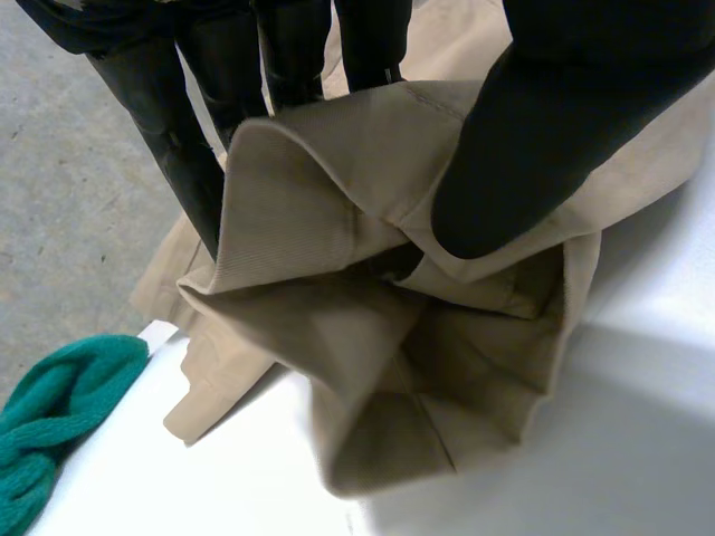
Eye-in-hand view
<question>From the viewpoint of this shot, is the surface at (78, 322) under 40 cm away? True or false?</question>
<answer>False.</answer>
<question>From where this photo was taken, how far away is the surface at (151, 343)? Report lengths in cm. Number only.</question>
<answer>48.3</answer>
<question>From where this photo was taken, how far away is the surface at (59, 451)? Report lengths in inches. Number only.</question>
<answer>13.2</answer>
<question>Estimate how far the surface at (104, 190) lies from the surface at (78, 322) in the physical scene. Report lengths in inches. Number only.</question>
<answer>6.6</answer>
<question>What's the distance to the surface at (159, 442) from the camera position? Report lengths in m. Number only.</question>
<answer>0.257</answer>
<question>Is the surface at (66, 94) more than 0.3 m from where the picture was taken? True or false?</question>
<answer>True.</answer>
